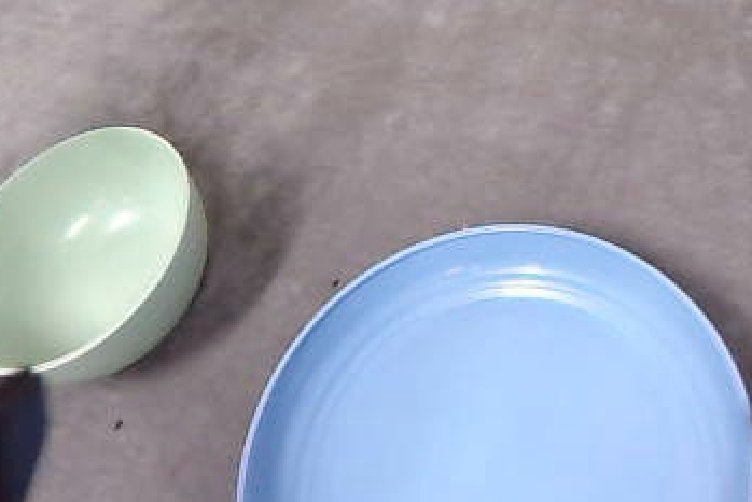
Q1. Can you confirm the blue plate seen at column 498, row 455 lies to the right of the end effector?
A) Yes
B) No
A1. A)

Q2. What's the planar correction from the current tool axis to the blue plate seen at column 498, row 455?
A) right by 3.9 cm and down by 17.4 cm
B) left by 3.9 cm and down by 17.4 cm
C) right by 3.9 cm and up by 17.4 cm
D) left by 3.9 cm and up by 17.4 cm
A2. A)

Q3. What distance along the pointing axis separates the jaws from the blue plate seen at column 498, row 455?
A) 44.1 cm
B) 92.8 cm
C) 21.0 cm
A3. C)

